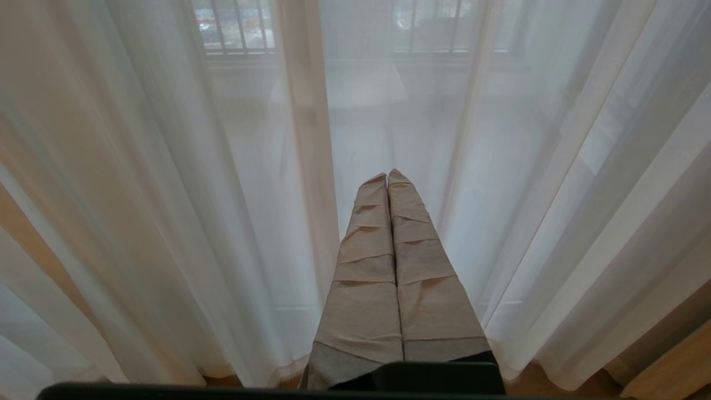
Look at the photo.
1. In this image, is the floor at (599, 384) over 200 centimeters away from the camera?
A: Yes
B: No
B
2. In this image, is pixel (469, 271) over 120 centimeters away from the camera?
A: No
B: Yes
A
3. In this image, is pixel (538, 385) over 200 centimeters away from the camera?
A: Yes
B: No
B
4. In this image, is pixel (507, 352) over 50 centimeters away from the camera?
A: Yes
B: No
A
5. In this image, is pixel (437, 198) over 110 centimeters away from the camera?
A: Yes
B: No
B
